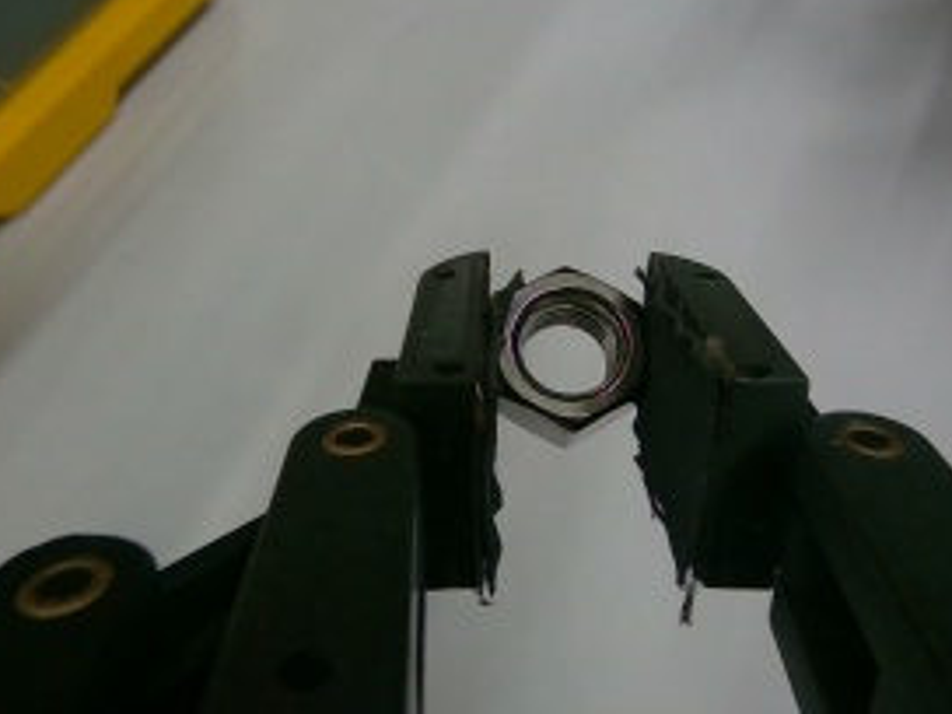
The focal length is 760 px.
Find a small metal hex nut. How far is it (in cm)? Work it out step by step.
Pixel: (565, 299)
Edges: (560, 423), (584, 275)
Apparent span = √((584 - 560)² + (423 - 275)²) = 150 px
Physical span ≈ 1.9 cm
Depth = focal length × physical span / apparent span = 760 × 1.9 / 150 = 9.6 cm
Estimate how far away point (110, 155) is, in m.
0.272
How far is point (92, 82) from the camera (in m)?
0.264
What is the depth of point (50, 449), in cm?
22.0
